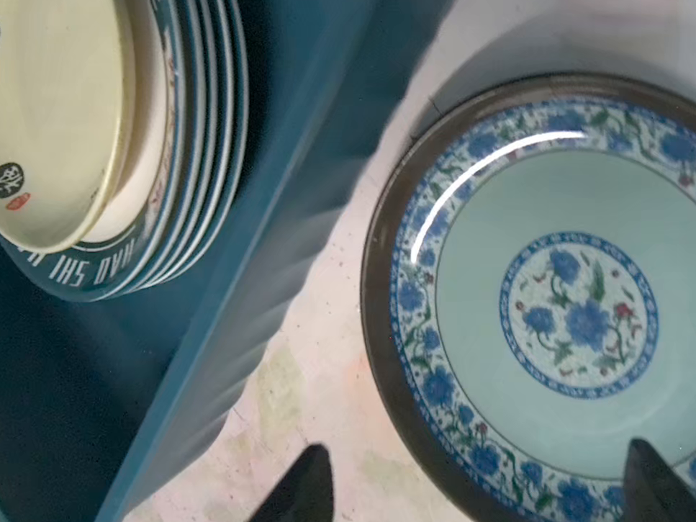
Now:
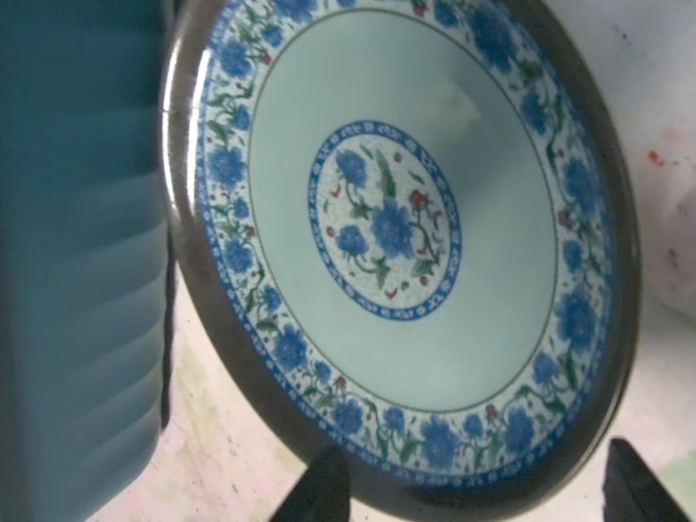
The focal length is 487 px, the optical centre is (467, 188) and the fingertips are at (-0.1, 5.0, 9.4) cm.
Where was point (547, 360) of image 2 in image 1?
out of view
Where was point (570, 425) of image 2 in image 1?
out of view
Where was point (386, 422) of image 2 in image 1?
[523, 472]
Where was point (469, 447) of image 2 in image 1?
[609, 512]
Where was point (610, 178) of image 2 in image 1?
out of view
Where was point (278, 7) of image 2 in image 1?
[548, 127]
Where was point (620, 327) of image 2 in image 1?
out of view
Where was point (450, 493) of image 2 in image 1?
out of view
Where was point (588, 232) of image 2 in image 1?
out of view
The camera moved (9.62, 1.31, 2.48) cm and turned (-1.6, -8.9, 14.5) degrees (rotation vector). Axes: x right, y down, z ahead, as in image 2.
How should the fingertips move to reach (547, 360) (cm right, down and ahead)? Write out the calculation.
In image 1: out of view, so can't triangulate
Estimated depth ~ 11.7 cm
Right of the camera ~ 1.9 cm
Down from the camera ~ 3.9 cm
Offset = (right, down, depth) - fingertips = (1.9, 3.9, 11.7) - (-0.1, 5.0, 9.4) = (2.0, -1.1, 2.3) cm
Would the fingertips close on that exact spot? no
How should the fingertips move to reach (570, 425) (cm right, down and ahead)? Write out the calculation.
In image 1: out of view, so can't triangulate
Estimated depth ~ 10.7 cm
Right of the camera ~ 2.2 cm
Down from the camera ~ 4.9 cm
Offset = (right, down, depth) - fingertips = (2.2, 4.9, 10.7) - (-0.1, 5.0, 9.4) = (2.3, -0.1, 1.3) cm
Would the fingertips close on that exact spot? maybe
